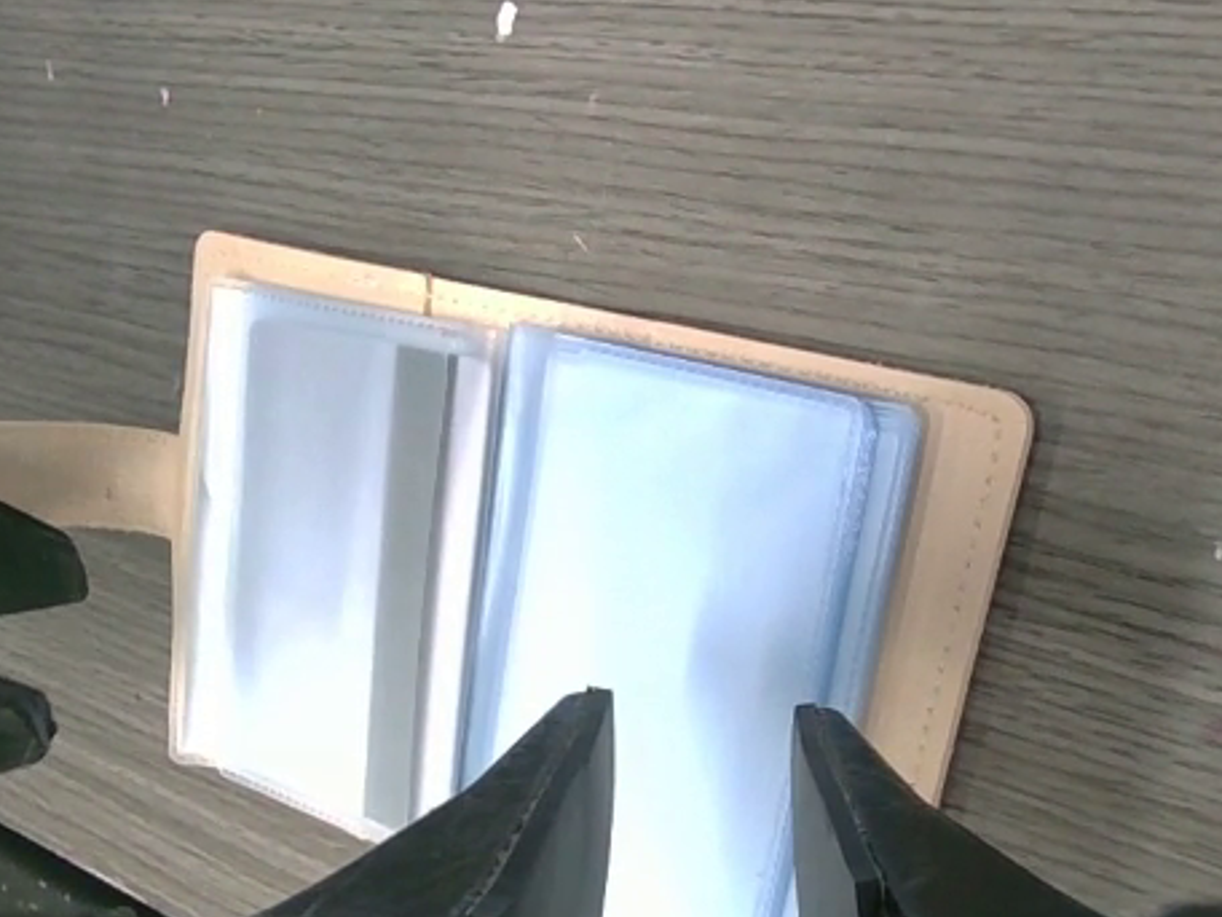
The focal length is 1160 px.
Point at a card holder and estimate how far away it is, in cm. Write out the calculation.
Location: (395, 575)
Endpoints: (358, 832), (497, 292)
Apparent span = sqrt((497 - 358)^2 + (832 - 292)^2) = 558 px
Actual span: about 10.2 cm
Depth = focal length * actual span / apparent span = 1160 * 10.2 / 558 = 21.2 cm
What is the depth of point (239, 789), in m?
0.239
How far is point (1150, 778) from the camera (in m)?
0.155
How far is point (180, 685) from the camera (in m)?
0.235
